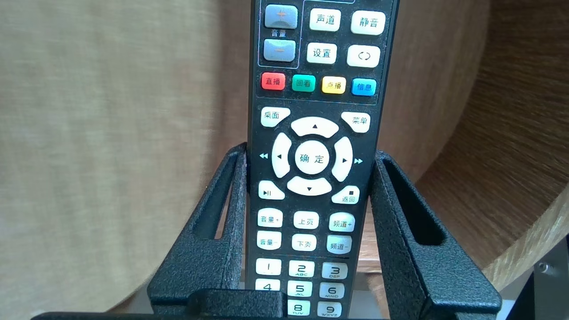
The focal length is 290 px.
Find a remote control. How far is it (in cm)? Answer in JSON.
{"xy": [321, 40], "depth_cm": 9.4}
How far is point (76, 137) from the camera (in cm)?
13.6
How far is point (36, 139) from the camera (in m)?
0.136
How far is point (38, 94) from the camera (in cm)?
12.8
